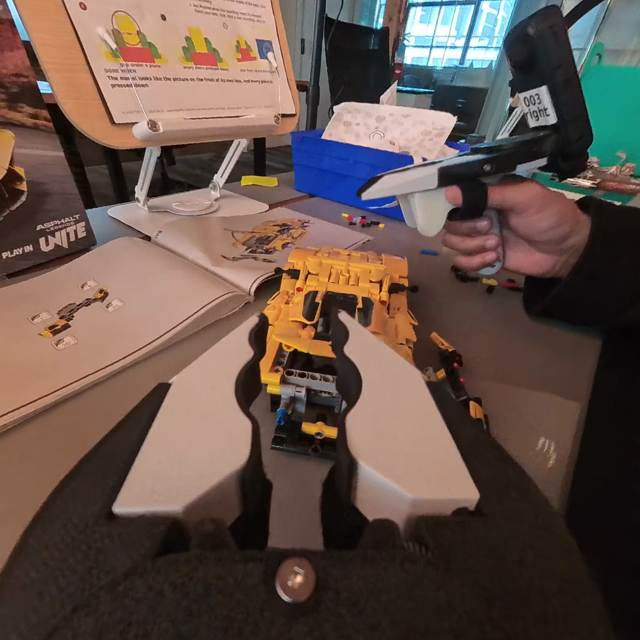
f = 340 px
[request] How far apart are the spot at pixel column 619, row 89 and the spot at pixel column 114, row 90 in real space, point to point?
[reply] 1.385 meters.
[request] Calculate the distance from the spot at pixel column 574, row 123 to the spot at pixel column 29, row 415.
[reply] 0.468 meters.
[request] From where this photo was taken, how far away is the spot at pixel column 29, row 415?
[reply] 0.211 meters.
[request] Say whether the spot at pixel column 619, row 89 sits closer to the lens than the spot at pixel column 574, row 123 does.
[reply] No.
[request] Which one is closer up, the spot at pixel column 114, row 90 or the spot at pixel column 193, row 508?
[reply] The spot at pixel column 193, row 508.
